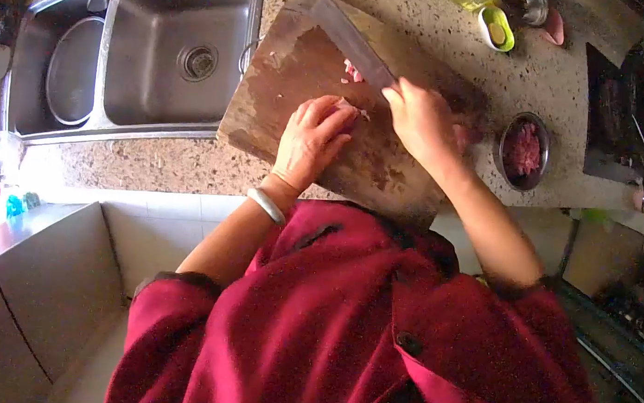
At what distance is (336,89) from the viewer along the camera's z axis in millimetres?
407

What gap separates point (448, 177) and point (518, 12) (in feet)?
1.586

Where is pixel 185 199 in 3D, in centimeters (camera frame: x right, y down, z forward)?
(-60.3, -0.6, 116.4)

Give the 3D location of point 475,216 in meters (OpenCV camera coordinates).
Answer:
(0.170, 0.017, 0.285)

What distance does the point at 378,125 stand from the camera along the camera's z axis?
42.9 cm

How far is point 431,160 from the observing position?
0.290 metres

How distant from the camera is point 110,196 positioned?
1070mm

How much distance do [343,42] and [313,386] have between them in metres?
0.425

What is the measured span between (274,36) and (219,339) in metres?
0.395

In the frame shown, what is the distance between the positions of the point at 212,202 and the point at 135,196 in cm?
38.2

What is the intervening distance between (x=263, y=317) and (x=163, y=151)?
377mm

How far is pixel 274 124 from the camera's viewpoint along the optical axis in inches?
16.21

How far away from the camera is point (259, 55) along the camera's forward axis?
0.380 meters

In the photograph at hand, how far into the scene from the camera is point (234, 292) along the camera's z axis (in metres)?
0.225

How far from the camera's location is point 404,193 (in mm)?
458

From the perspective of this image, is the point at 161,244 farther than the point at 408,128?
Yes

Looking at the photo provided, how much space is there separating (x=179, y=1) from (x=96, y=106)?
33.7cm

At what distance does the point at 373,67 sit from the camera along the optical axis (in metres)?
0.399

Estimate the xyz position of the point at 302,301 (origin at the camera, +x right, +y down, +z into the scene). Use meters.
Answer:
(-0.015, 0.076, 0.208)
